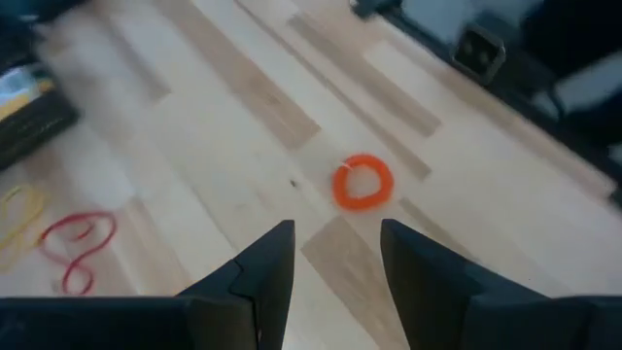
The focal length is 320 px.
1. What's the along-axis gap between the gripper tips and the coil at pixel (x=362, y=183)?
Roughly 175 millimeters ahead of the tips.
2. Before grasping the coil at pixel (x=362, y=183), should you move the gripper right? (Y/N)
Y
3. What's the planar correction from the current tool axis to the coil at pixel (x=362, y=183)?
Go 34 millimeters to the right and 48 millimeters down.
